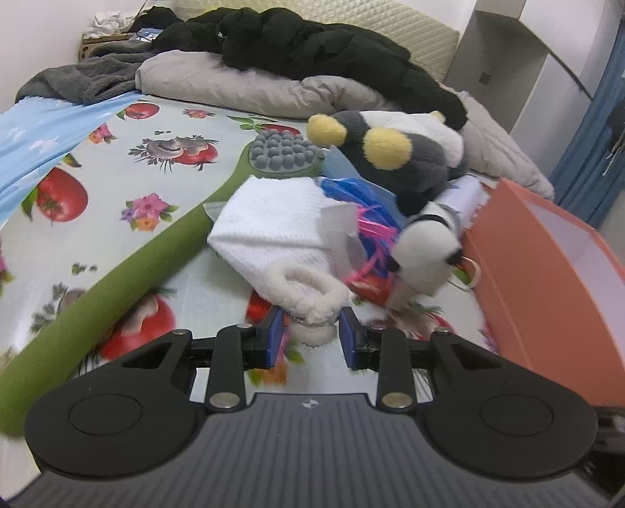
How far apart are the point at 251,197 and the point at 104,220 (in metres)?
0.153

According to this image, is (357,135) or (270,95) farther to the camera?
(270,95)

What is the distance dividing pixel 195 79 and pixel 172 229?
424 mm

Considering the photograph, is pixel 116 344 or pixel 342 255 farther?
pixel 342 255

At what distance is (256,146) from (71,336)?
0.271 m

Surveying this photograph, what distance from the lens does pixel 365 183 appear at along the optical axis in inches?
11.81

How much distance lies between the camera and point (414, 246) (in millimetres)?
220

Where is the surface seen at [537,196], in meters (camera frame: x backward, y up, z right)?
(-0.311, 0.068, 0.312)

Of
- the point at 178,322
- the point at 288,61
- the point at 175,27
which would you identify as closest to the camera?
the point at 178,322

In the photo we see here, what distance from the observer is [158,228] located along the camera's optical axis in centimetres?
25.2

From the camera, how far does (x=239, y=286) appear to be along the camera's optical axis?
0.234m

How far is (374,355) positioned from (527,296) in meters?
0.237

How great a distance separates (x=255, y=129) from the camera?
438 mm

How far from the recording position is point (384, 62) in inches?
19.40

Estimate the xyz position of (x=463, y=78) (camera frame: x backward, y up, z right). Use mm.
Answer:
(-1659, 1219, 1108)

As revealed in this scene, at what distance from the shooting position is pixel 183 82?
0.469 metres

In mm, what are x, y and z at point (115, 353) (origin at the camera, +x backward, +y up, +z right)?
(-157, -74, -134)

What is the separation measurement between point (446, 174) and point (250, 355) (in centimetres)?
39.5

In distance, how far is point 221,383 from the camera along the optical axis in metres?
0.065

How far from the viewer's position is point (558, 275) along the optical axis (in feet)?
0.647

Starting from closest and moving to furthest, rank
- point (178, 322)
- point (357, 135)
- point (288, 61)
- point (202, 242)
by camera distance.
point (178, 322), point (202, 242), point (357, 135), point (288, 61)

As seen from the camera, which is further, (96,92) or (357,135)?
(96,92)

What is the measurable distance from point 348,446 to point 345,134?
36.7cm
